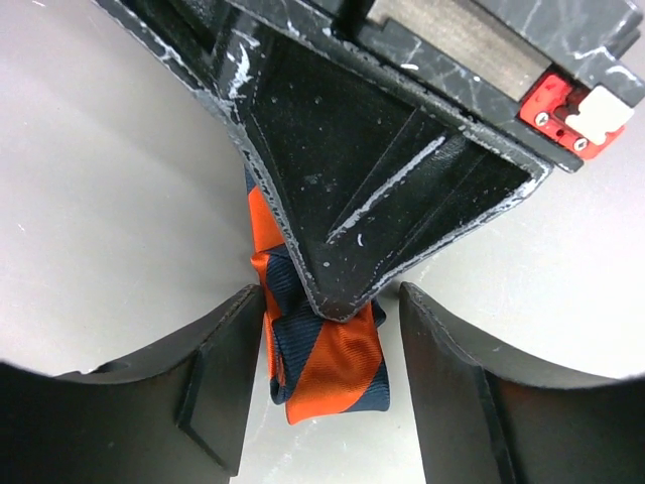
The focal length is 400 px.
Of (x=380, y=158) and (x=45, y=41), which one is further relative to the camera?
(x=45, y=41)

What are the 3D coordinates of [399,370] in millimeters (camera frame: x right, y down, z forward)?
(29, 51, 158)

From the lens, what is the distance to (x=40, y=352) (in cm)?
15.8

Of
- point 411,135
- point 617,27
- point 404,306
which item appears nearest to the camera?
point 617,27

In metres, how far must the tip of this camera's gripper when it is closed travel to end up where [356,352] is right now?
0.028

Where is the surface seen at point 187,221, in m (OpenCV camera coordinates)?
(-0.053, -0.008, 0.149)

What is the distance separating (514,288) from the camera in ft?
0.502

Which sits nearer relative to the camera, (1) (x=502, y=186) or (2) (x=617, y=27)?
(2) (x=617, y=27)

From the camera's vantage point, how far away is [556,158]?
7.1cm

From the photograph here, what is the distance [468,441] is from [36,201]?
0.165 meters

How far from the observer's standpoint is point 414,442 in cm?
16.3

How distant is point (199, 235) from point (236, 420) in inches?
2.75

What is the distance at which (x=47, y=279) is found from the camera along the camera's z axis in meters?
0.153

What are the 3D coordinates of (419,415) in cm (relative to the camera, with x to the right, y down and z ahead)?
(2.7, 5.1, 11.5)

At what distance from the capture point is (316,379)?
0.415 ft

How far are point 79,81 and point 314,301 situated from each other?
11.7 centimetres

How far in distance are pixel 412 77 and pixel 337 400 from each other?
0.102 m

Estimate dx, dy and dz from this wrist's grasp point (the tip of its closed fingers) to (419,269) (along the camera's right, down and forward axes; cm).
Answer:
(3.5, -0.9, 0.3)

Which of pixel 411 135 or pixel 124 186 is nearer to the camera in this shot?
pixel 411 135

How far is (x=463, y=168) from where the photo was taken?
0.086 m

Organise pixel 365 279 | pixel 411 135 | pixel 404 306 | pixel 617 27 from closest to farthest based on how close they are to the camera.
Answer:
1. pixel 617 27
2. pixel 411 135
3. pixel 365 279
4. pixel 404 306

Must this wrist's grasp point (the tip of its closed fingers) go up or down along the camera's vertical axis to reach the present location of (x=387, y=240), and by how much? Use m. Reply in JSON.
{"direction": "up", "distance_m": 0.020}

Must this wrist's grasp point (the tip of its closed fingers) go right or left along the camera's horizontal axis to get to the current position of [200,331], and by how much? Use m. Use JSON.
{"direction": "left", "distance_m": 0.033}

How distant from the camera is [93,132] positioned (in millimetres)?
144

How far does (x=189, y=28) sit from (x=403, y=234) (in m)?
0.064

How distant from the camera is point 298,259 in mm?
106

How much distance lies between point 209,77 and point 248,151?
0.051 feet
